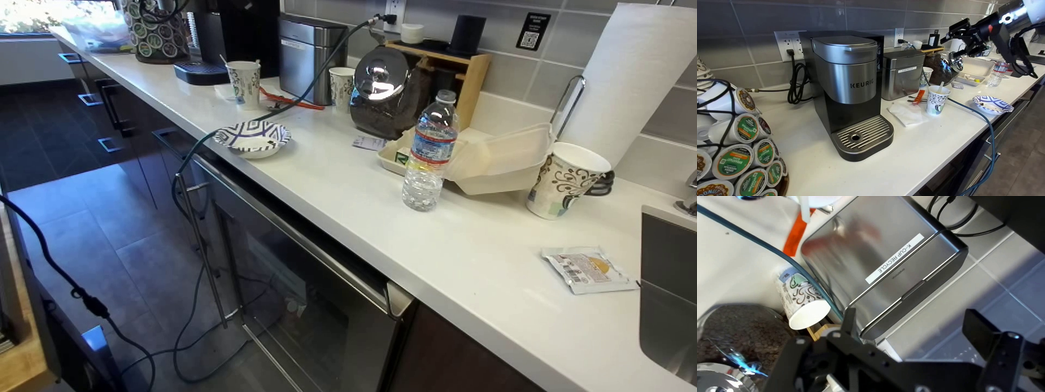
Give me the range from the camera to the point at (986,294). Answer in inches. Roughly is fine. I'd say 21 inches.
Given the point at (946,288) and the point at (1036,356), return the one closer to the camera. The point at (1036,356) is nearer.
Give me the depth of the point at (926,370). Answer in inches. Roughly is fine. The point at (926,370) sits about 3 inches away.
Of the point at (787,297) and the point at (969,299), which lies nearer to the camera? It looks like the point at (787,297) is nearer.
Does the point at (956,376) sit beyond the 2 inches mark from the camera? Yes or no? Yes
